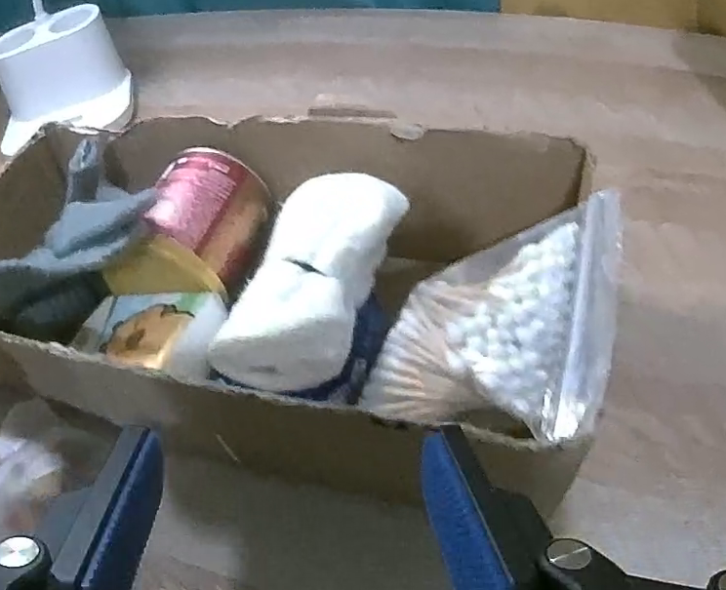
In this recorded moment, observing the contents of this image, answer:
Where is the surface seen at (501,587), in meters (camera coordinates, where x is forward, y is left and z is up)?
(0.075, -0.020, -0.040)

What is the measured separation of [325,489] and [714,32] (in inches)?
17.92

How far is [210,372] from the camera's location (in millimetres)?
208

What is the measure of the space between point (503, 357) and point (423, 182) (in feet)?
0.322

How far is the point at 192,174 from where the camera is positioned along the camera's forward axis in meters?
0.236

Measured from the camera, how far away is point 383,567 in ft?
0.600

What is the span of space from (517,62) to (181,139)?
0.248 metres

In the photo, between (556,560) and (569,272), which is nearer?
(556,560)

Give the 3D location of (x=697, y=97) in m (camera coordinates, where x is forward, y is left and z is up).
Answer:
(0.341, -0.226, 0.127)

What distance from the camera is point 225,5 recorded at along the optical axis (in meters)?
0.496

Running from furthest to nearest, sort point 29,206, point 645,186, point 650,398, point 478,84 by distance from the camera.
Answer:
1. point 478,84
2. point 645,186
3. point 29,206
4. point 650,398

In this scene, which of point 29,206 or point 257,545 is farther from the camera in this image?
point 29,206

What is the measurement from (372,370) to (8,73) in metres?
0.344

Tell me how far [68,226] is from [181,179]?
0.050 meters

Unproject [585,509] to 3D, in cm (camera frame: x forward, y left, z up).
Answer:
(18.8, -7.8, -7.3)

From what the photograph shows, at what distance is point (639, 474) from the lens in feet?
0.632

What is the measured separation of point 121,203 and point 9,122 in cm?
31.0

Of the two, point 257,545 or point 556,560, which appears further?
point 257,545

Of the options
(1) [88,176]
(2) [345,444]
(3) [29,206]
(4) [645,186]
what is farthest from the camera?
(4) [645,186]

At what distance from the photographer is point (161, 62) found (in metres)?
0.445

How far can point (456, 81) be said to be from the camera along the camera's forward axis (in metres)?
0.375

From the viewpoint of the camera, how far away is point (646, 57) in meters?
0.379

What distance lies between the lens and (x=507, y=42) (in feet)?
1.336
